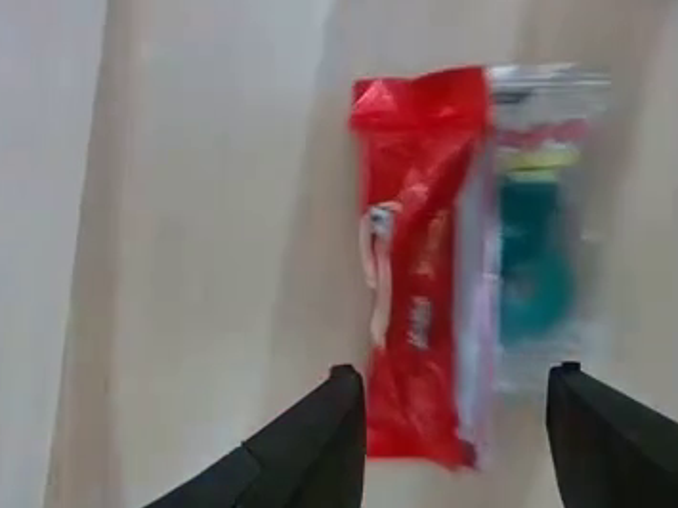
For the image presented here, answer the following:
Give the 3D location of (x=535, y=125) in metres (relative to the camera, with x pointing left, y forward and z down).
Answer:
(-0.046, 0.142, -0.030)

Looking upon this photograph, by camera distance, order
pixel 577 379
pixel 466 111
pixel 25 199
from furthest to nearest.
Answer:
pixel 25 199
pixel 466 111
pixel 577 379

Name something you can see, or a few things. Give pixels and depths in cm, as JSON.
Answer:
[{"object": "red candy", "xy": [421, 262], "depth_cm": 12.9}]

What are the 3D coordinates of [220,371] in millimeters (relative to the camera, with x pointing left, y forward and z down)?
(29, 155, 29)

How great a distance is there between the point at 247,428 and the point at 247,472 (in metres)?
0.09

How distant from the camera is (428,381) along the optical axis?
0.436ft

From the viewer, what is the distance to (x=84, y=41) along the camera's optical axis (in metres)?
0.14

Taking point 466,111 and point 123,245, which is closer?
point 466,111

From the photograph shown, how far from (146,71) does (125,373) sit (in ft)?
0.23

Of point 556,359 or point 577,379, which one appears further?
point 556,359

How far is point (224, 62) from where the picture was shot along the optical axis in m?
0.14

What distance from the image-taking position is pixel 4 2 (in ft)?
0.46

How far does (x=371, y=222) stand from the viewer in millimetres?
130

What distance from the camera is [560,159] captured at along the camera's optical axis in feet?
0.47

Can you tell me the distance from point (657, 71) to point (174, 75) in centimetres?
11.4

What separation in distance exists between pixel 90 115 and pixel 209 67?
0.092 ft

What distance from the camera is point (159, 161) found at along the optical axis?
0.15 m

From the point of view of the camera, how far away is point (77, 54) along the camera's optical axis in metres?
0.14
